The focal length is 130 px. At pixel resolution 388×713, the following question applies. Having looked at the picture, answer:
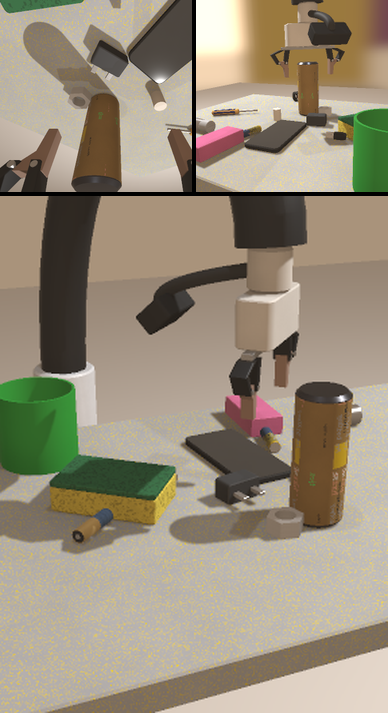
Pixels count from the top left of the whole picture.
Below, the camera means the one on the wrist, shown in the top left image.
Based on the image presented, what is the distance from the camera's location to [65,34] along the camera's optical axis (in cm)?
17.6

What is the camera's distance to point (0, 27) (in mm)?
182

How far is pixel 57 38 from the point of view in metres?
0.18

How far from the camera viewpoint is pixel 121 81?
20.5cm

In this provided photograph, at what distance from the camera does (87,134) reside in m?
0.16

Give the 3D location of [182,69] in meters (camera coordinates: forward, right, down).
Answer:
(0.179, 0.125, -0.038)

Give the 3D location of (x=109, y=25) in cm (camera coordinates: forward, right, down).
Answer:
(16.1, 1.8, -8.1)

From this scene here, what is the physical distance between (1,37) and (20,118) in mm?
155

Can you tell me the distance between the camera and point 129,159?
36.0 cm

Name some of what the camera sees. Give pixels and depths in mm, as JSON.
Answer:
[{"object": "nut", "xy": [78, 101], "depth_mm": 232}, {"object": "can", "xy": [99, 149], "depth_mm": 141}, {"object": "plug", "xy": [108, 60], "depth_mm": 162}, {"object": "cap", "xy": [158, 100], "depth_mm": 188}]

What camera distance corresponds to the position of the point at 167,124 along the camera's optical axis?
0.25 meters

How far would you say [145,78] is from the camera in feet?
0.64

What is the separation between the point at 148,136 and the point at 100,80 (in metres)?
0.18
